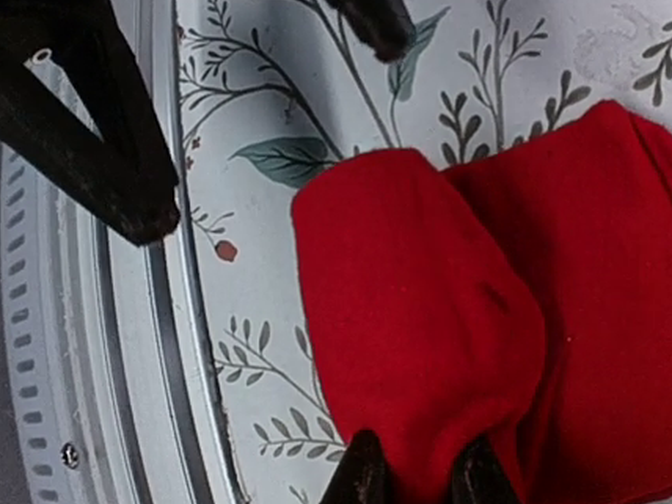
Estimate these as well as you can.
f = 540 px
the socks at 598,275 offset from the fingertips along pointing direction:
0.8 inches
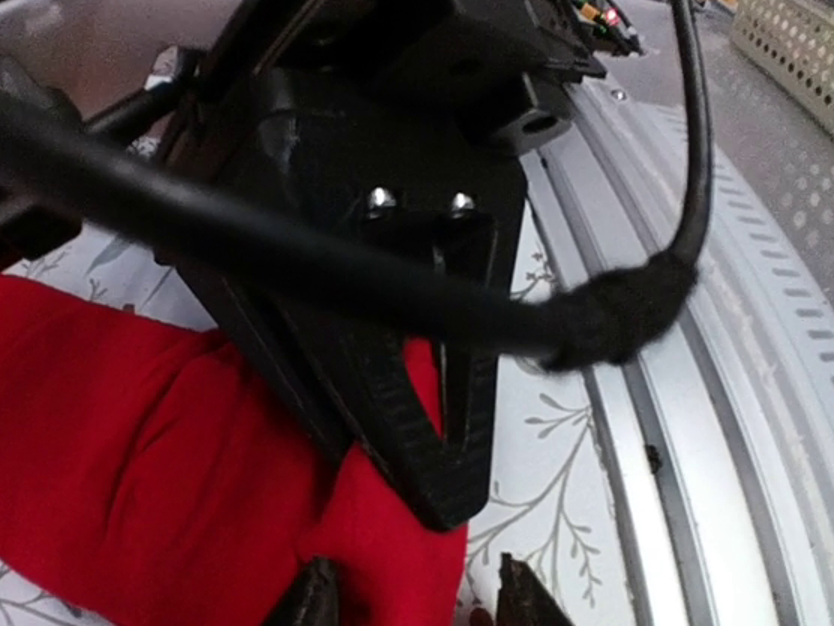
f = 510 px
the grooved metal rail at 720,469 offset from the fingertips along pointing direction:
1.3 inches
